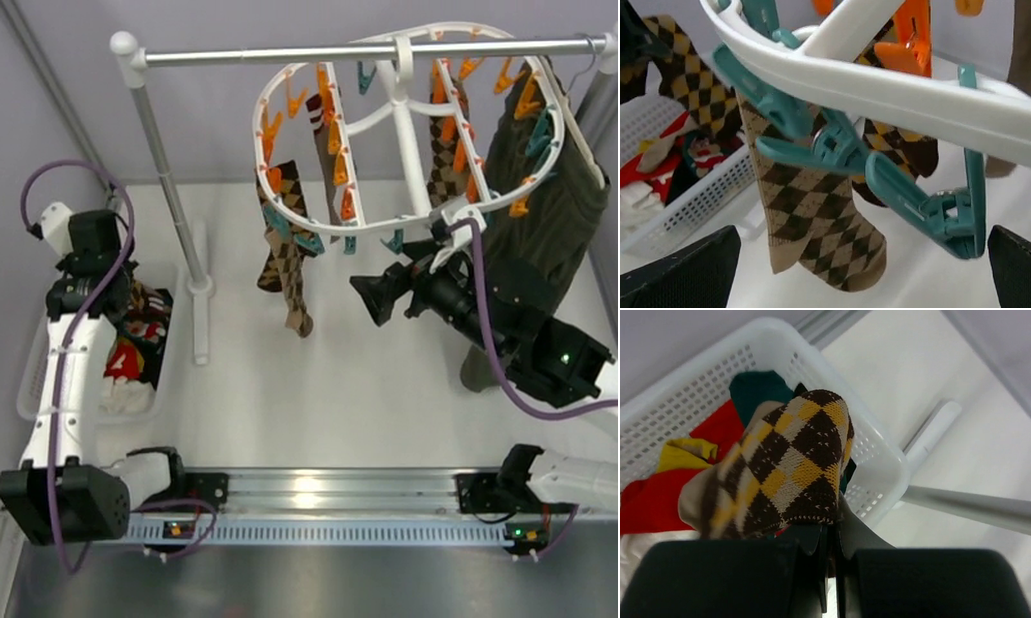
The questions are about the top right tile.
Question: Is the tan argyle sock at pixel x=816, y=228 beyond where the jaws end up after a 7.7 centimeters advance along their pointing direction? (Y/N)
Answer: Y.

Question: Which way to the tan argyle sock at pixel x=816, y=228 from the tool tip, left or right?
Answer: left

